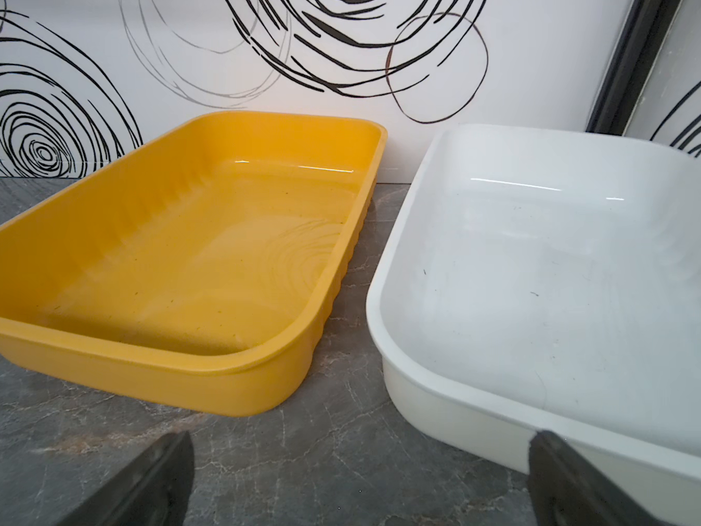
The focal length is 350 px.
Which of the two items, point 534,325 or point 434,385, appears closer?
point 434,385

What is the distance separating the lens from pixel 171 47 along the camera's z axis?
428 mm

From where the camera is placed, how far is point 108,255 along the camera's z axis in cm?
32.9

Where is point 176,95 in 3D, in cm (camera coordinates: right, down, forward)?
(-22.9, -20.7, 45.8)

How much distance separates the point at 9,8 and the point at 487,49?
574 mm

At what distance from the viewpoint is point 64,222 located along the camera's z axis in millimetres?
294

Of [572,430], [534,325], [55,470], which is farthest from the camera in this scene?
[534,325]

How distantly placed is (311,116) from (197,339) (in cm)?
28.9

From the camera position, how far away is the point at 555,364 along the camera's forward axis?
0.243 m

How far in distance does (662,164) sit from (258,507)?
0.458m

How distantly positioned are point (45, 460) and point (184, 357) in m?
0.121

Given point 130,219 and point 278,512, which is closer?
point 278,512

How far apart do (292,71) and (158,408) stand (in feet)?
1.235

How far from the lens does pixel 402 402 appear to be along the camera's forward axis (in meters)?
0.193

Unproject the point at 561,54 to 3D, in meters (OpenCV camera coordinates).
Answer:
(0.253, -0.232, 0.402)

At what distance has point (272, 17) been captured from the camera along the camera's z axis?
40.5cm

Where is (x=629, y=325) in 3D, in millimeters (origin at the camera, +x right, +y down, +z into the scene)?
(219, 45, 269)

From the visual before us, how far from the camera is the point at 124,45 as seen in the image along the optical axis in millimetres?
431

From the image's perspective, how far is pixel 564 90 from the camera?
0.422 metres

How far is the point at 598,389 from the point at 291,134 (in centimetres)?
40.0

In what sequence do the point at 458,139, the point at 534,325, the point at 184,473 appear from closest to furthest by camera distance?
the point at 184,473 < the point at 534,325 < the point at 458,139

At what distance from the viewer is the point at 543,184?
1.334 ft
